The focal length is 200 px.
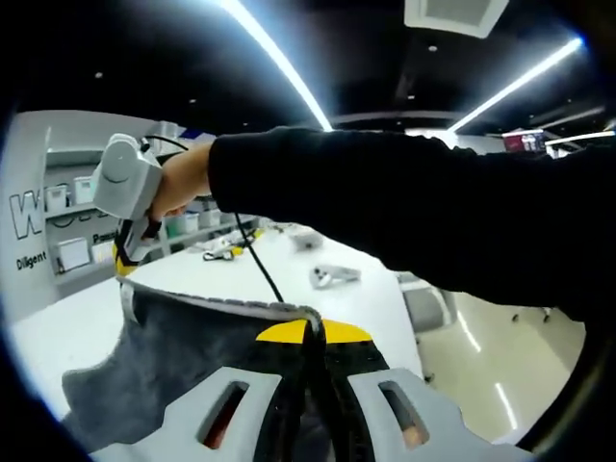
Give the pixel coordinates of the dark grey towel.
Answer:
(184, 361)

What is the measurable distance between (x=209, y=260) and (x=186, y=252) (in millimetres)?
364

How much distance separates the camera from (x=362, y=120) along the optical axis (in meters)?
4.618

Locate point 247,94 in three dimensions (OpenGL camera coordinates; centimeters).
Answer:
(-104.8, 221.1, -271.1)

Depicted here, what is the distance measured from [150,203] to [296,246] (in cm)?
77.4

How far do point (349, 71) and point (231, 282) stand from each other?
341.6 centimetres

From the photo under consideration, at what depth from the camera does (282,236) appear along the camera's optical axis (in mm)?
1249

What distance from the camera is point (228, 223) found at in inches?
127.15

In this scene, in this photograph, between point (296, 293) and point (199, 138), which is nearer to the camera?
point (296, 293)

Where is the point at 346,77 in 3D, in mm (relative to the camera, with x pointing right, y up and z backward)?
(584, 2532, -2683)

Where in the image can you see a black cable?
[260, 260]

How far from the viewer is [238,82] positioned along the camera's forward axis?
90.16 inches

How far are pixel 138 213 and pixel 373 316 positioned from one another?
1.300 ft

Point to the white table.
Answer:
[66,332]

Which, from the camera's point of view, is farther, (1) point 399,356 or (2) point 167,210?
(1) point 399,356

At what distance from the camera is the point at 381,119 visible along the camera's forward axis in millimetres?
4466

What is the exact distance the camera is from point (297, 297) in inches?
18.11

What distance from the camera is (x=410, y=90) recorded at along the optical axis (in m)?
3.043

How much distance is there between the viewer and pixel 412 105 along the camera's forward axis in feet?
12.042

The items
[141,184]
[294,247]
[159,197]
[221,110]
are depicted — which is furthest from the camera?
[221,110]
